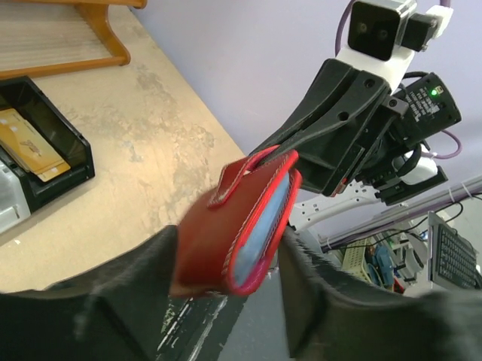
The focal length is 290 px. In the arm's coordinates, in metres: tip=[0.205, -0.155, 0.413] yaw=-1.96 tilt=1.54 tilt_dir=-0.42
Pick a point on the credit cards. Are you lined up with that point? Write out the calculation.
Credit cards: pixel (260, 226)
Going straight down, the gripper lands at: (228, 232)
Error right in the image ≈ -0.002 m
Error up in the image ≈ -0.009 m, after correcting for the viewing angle (in raw pixels, the point is above the landing spot)
Image right, in the arm's axes = (cos(yaw), sin(yaw)) = (cos(-1.96), sin(-1.96)) = (-0.379, -0.925)
Image up, in the arm's axes = (-sin(yaw), cos(yaw)) = (0.925, -0.379)
Move = error right * image right + error up * image up = -0.002 * (-0.379, -0.925) + (-0.009) * (0.925, -0.379) = (-0.008, 0.005) m
Goal = tip + move = (0.205, -0.155) + (-0.008, 0.005) = (0.197, -0.150) m
Length of the move = sqrt((-0.008)^2 + 0.005^2) = 0.009 m
Lined up (within 0.02 m)? 0.009 < 0.02, so yes
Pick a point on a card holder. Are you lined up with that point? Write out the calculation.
Card holder: pixel (219, 241)
Going straight down, the gripper lands at: (228, 232)
Error right in the image ≈ -0.011 m
Error up in the image ≈ -0.012 m
Image right, in the arm's axes = (cos(yaw), sin(yaw)) = (cos(-1.96), sin(-1.96)) = (-0.379, -0.925)
Image up, in the arm's axes = (-sin(yaw), cos(yaw)) = (0.925, -0.379)
Move = error right * image right + error up * image up = -0.011 * (-0.379, -0.925) + (-0.012) * (0.925, -0.379) = (-0.007, 0.015) m
Goal = tip + move = (0.205, -0.155) + (-0.007, 0.015) = (0.198, -0.140) m
Length of the move = sqrt((-0.007)^2 + 0.015^2) = 0.017 m
Lined up (within 0.02 m)? 0.017 < 0.02, so yes
